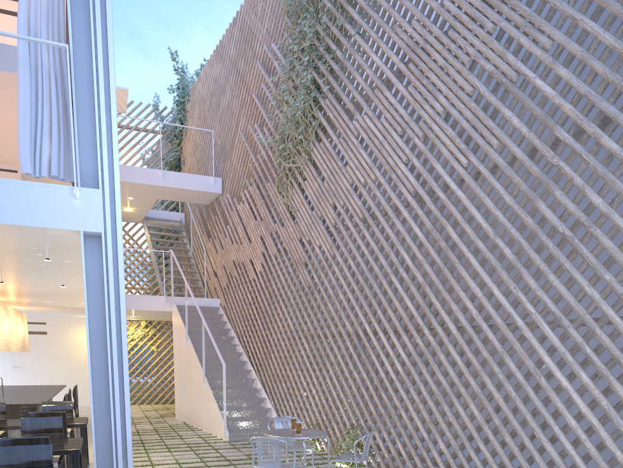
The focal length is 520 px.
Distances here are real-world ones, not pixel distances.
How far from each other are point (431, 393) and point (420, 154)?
138 centimetres

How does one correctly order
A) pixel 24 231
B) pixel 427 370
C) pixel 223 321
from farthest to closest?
pixel 223 321 > pixel 427 370 > pixel 24 231

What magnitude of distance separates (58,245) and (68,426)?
115 centimetres

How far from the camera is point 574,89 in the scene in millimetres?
4010

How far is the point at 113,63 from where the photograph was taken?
96.7 inches

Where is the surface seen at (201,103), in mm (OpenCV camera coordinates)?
(-1365, -1477, 7586)

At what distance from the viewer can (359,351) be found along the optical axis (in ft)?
11.7

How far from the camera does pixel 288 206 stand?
4.90 m

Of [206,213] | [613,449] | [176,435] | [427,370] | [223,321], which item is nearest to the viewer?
[613,449]

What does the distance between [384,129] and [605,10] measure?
151 cm

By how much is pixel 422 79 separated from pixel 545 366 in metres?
1.99

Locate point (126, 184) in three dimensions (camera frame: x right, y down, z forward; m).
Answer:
(-2.01, -0.48, 6.32)

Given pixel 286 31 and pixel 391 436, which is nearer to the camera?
pixel 391 436

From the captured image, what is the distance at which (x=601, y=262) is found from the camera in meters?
3.46

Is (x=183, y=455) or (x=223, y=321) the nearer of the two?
(x=183, y=455)

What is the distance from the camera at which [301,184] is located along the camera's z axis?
4650 millimetres

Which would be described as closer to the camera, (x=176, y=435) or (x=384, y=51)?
(x=384, y=51)

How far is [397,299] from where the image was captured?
331 centimetres

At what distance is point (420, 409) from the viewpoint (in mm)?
2914

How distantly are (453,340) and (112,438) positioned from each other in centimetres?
184

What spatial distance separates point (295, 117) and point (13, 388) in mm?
3810

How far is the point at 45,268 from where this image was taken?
10.5 feet

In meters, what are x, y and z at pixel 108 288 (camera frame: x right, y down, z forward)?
(-0.85, 0.22, 2.26)
